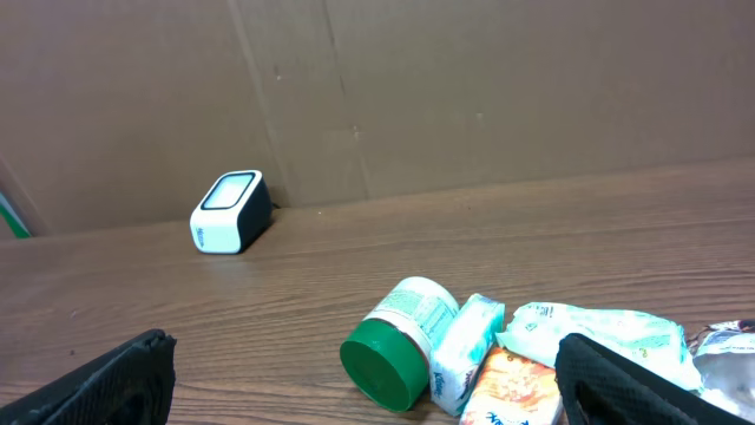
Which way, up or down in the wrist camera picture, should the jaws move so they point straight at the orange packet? down
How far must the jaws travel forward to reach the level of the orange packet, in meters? 0.103
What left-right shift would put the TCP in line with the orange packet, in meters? 0.091 right
